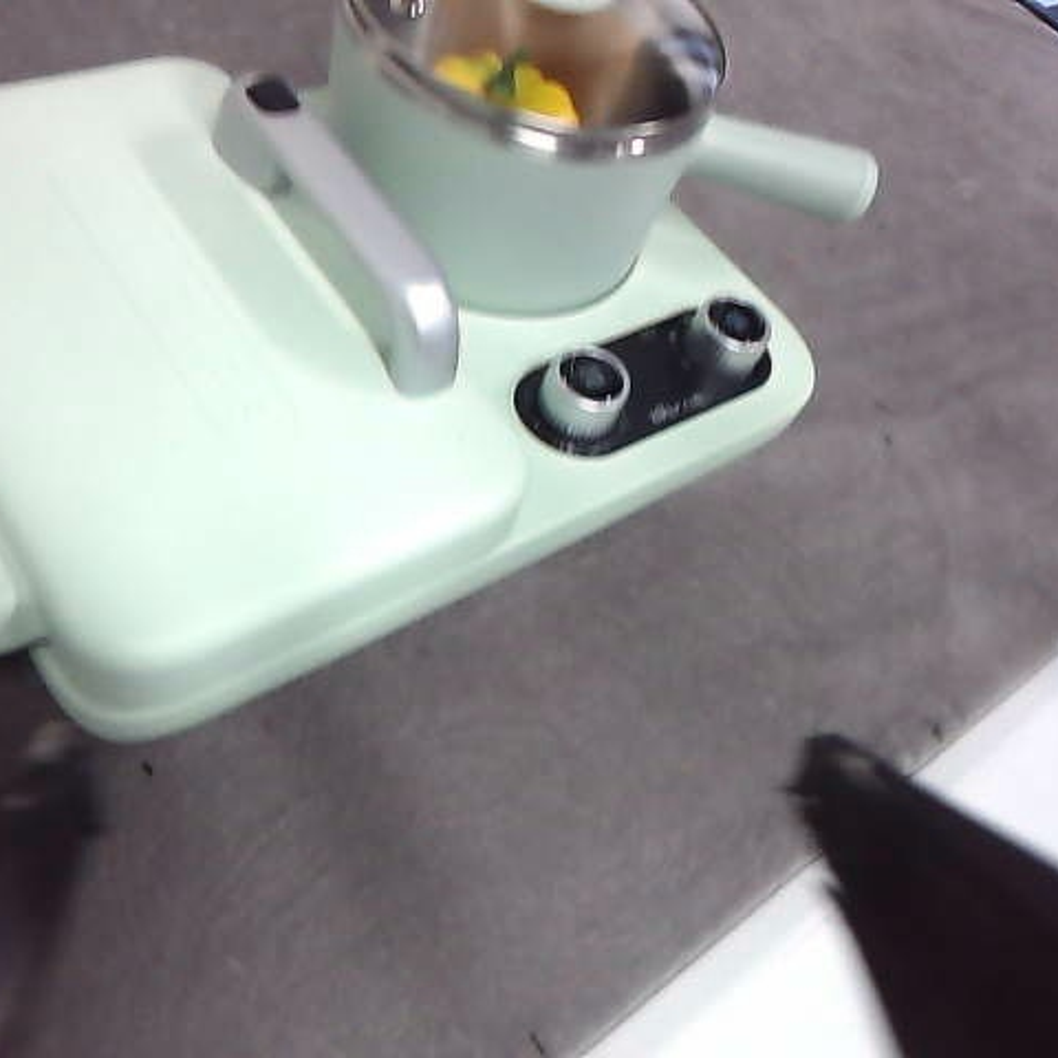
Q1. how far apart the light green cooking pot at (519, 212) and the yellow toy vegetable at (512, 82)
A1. ~80 mm

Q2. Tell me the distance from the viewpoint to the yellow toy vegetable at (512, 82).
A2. It's 422 mm away.

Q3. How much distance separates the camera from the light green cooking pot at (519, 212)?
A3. The camera is 380 mm from the light green cooking pot at (519, 212).

